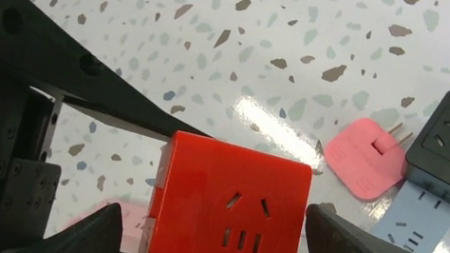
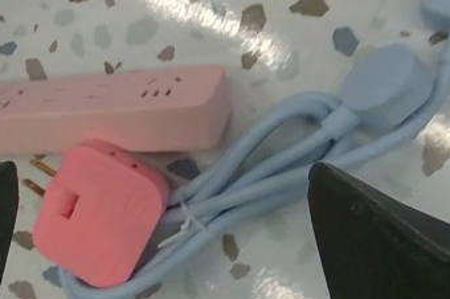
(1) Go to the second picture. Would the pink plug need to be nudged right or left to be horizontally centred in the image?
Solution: right
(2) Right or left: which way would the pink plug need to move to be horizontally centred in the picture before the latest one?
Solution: left
